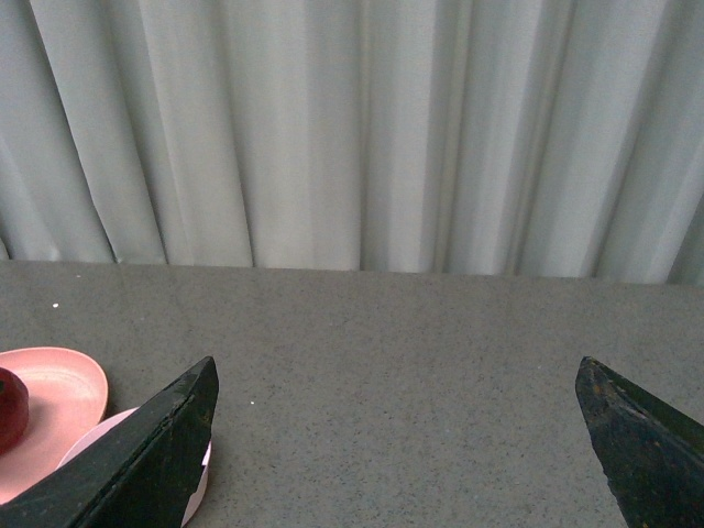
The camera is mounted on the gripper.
- Along the viewing direction, how far away is the point at (454, 204)? No need to be exact.
- 0.68 m.
- Tell me if the point at (340, 266) is beyond 0.5 m from the camera. Yes or no?
- Yes
- Which is farther out, the point at (526, 193) or the point at (608, 96)?
- It's the point at (526, 193).
- what depth is the point at (549, 243) at
No need to be exact.
- Roughly 0.69 m from the viewpoint.
